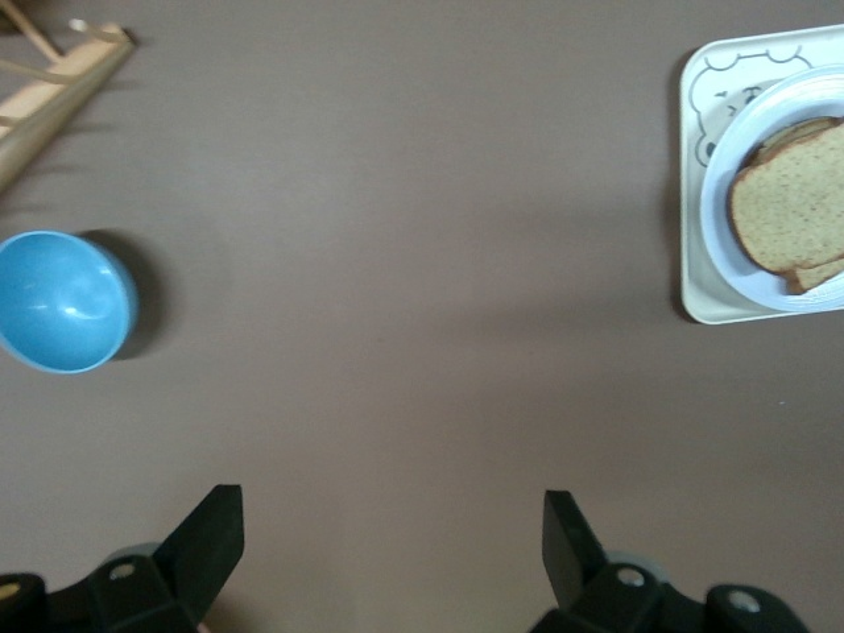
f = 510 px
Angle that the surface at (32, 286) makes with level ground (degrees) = 42°
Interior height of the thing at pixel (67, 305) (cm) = 4cm
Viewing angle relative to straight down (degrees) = 12°
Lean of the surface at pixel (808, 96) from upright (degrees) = 87°
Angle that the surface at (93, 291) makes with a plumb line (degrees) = 84°
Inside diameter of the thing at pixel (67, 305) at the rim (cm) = 13cm
